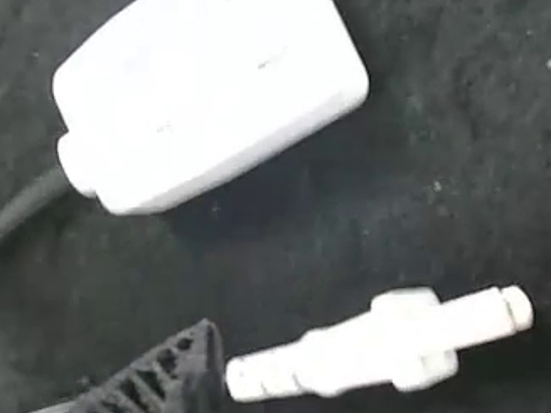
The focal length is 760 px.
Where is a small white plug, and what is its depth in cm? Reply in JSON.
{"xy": [379, 344], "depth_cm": 12.1}
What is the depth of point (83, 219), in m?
0.154
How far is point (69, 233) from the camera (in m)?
0.155
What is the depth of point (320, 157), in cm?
13.8
